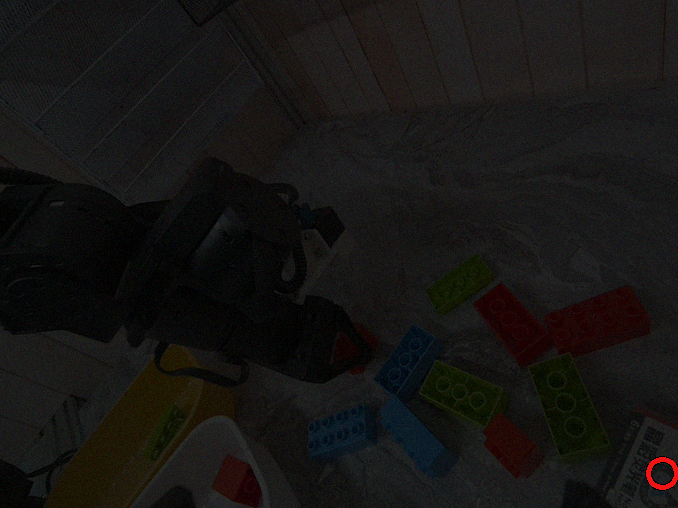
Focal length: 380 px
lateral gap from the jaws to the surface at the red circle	Right by 17.0 centimetres.
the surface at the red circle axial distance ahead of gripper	8.7 centimetres.
